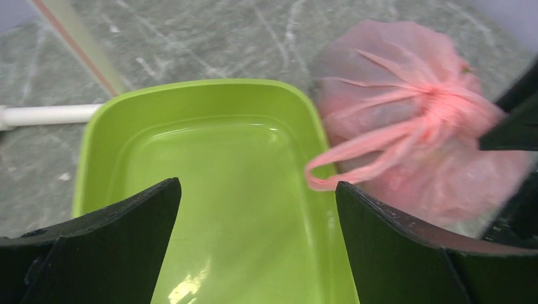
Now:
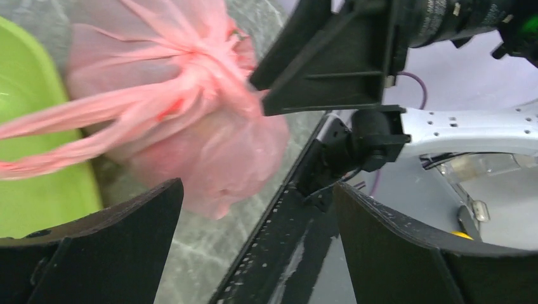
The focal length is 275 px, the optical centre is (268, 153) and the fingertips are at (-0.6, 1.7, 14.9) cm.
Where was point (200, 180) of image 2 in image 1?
[430, 198]
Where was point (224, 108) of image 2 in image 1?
[459, 137]
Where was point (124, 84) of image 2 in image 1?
[378, 123]
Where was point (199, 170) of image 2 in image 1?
[430, 189]
